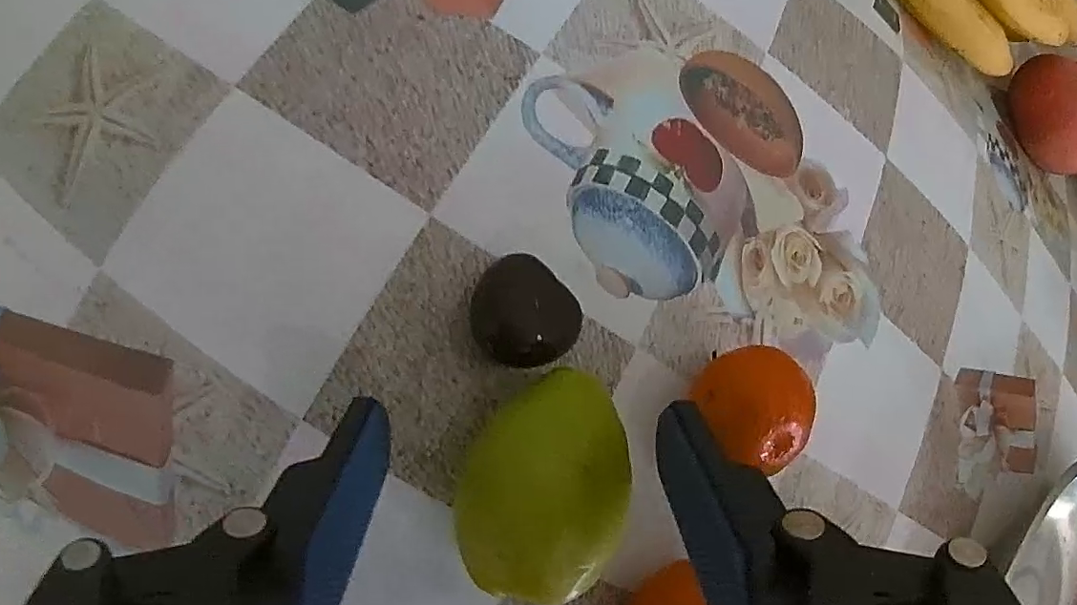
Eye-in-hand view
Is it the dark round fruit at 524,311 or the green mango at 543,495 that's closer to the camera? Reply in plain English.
Of the dark round fruit at 524,311 and the green mango at 543,495, the shallower in depth is the green mango.
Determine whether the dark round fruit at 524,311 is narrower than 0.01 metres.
No.
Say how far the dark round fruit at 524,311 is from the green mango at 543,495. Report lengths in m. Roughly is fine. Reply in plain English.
The segment joining the dark round fruit at 524,311 and the green mango at 543,495 has a length of 0.04 metres.
